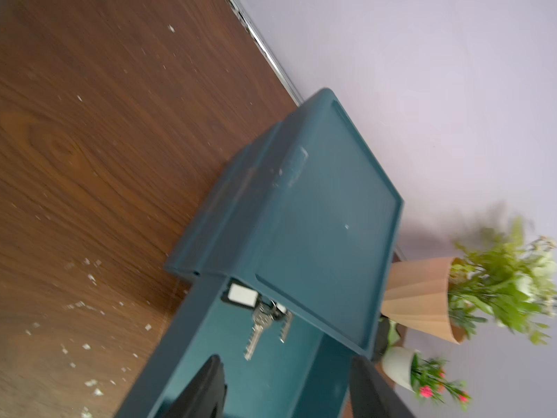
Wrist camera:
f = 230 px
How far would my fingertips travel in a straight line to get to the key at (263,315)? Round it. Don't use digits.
Sixteen centimetres.
